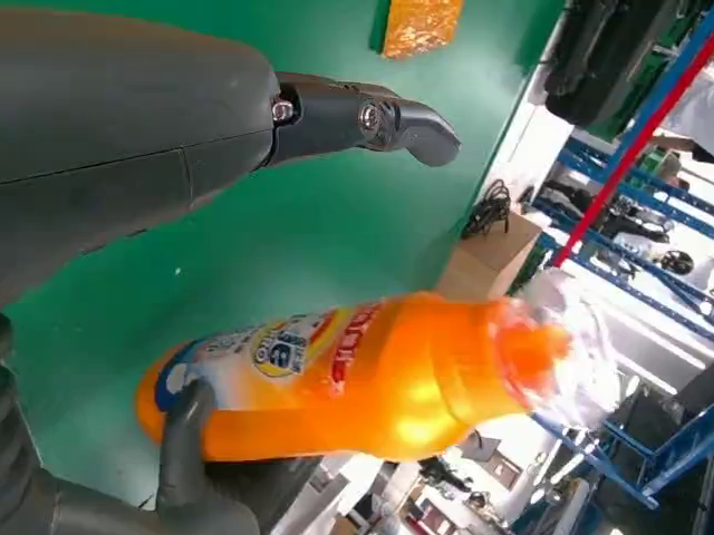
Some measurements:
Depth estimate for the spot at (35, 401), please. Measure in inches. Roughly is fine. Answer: 13 in.
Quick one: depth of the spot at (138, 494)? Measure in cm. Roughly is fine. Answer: 52 cm.
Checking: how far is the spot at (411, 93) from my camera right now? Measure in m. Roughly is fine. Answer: 0.50 m.
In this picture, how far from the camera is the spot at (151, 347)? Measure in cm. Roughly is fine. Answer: 40 cm.
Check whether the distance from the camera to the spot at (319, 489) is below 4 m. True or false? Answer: True.
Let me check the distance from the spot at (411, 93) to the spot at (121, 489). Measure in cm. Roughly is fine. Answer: 51 cm.
